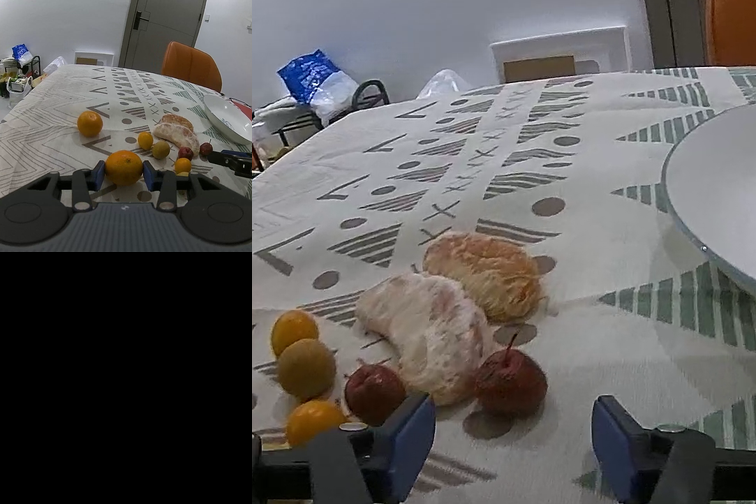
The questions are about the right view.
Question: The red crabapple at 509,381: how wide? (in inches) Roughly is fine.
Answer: ~1 inch

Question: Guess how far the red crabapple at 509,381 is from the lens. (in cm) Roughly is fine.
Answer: ~18 centimetres

